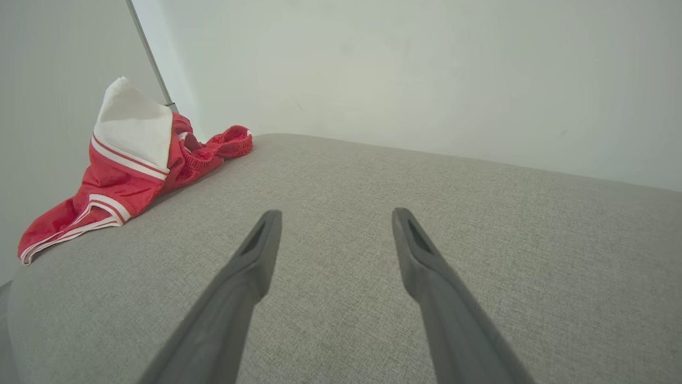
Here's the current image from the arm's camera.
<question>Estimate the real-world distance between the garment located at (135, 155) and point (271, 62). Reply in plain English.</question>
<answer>Just about 51.3 cm.</answer>
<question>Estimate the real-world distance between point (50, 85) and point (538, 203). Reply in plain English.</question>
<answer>Just about 119.9 cm.</answer>
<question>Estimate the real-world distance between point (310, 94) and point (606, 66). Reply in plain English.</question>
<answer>Just about 59.3 cm.</answer>
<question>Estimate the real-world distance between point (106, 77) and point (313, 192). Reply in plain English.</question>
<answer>Just about 97.2 cm.</answer>
